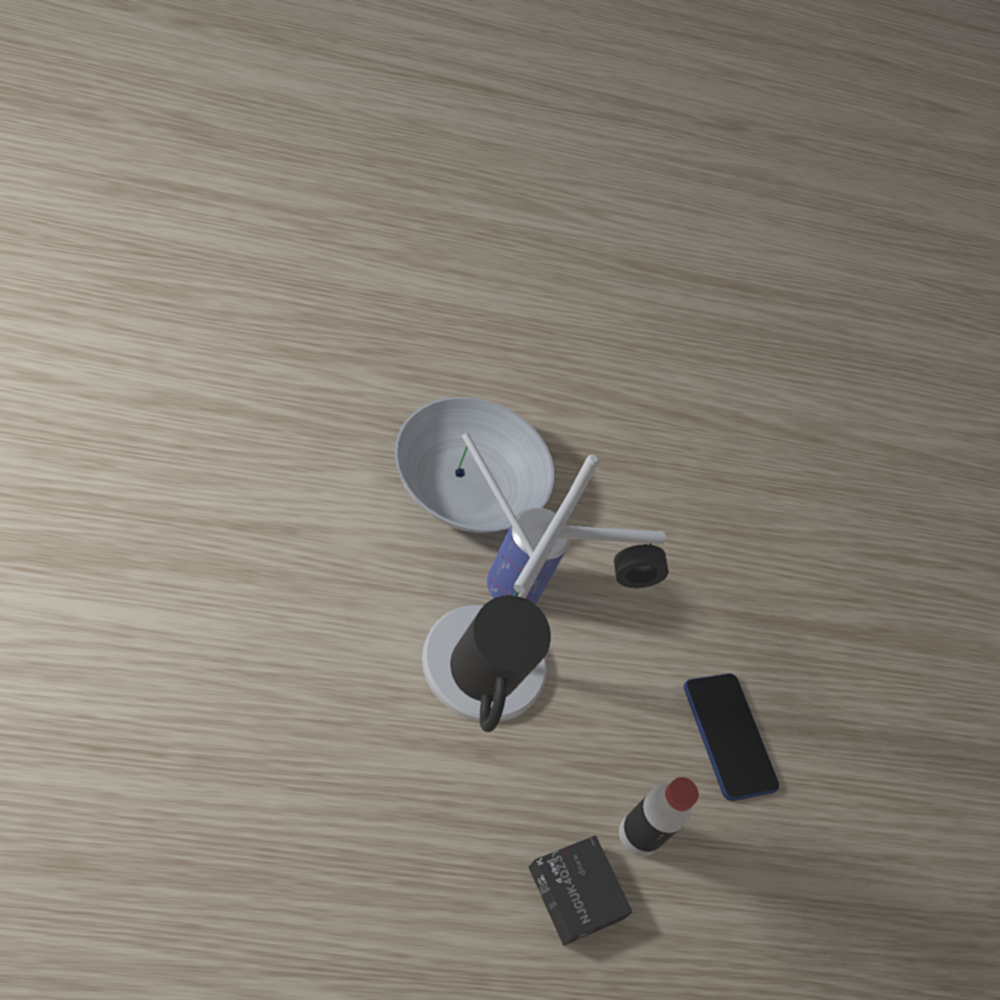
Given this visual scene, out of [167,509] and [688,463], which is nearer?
[167,509]

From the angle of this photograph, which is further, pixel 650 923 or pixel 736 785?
pixel 736 785

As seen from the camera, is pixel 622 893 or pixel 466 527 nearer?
pixel 622 893

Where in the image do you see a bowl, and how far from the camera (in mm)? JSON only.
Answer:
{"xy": [500, 447], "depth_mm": 1472}

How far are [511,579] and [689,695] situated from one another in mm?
246

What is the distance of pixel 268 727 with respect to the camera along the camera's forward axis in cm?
121.0

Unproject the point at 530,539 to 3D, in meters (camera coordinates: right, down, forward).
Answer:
(0.033, 0.042, 1.273)

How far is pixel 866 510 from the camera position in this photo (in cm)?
159.1

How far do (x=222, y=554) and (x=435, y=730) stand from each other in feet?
1.001

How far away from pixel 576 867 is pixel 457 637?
27.8cm

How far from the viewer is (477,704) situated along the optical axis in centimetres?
126.9

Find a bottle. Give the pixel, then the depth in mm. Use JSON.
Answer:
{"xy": [658, 816], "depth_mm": 1162}

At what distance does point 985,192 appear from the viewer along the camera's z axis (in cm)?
209.4

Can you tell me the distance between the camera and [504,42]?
198.2 cm

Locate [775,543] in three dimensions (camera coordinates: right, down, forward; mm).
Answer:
(352, 56, 1518)

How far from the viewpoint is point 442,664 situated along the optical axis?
1.285 meters

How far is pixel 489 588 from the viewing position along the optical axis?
1360 mm

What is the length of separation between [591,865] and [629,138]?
1.206 m

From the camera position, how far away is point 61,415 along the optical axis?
1.356 m
